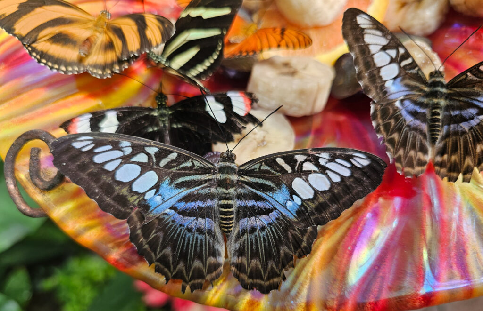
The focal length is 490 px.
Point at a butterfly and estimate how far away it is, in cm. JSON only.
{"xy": [216, 202], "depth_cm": 14.2}
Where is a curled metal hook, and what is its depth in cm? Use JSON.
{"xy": [32, 171], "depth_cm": 15.4}
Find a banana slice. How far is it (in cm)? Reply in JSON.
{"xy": [291, 84], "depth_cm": 17.2}
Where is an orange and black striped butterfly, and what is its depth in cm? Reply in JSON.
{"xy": [261, 39], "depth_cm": 17.6}
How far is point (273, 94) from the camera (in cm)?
17.5
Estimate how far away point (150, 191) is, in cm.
13.6
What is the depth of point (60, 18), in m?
0.162
